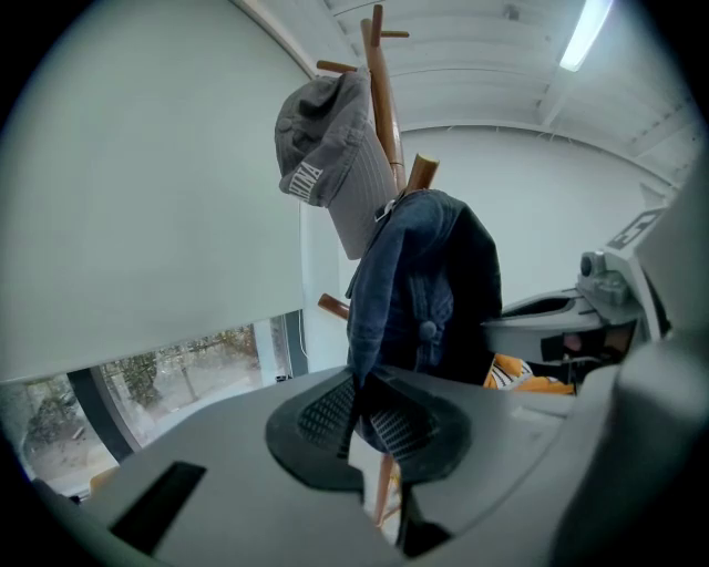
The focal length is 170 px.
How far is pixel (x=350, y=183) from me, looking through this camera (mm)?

157 mm.

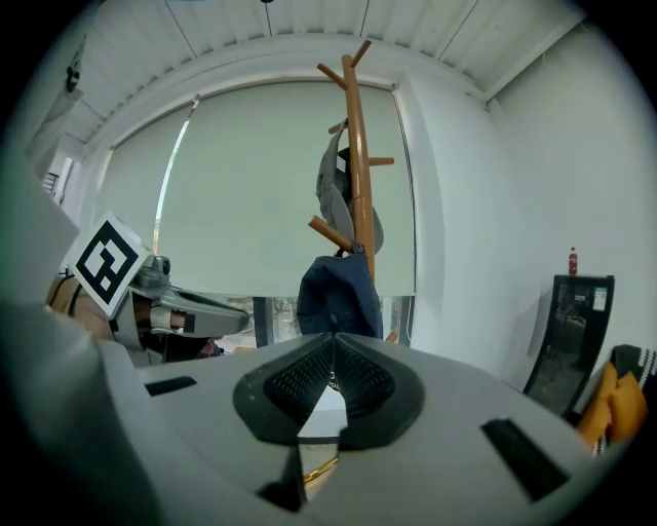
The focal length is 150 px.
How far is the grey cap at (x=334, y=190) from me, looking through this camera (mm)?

264 mm.

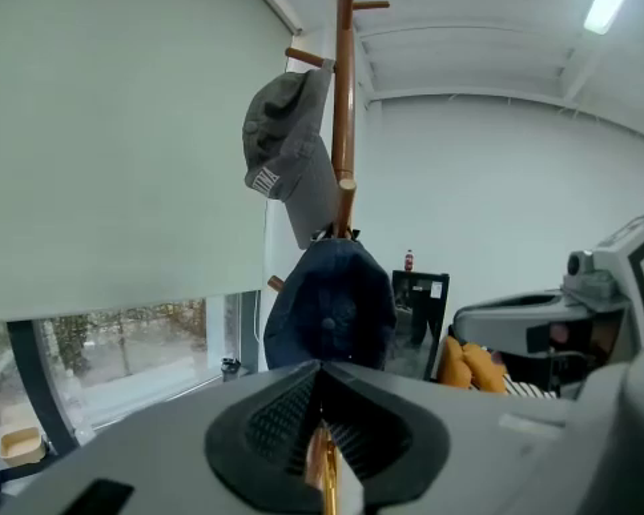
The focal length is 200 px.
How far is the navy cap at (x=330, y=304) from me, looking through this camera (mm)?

198 mm.

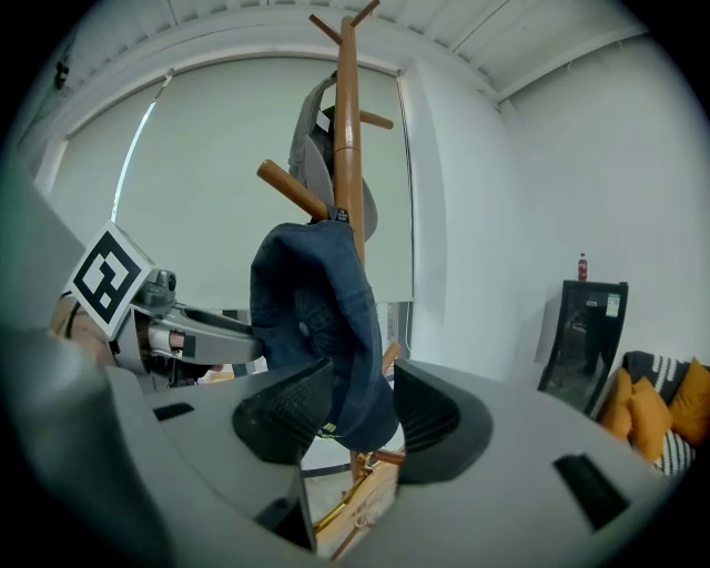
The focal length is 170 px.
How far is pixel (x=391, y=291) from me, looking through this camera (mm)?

829 mm.

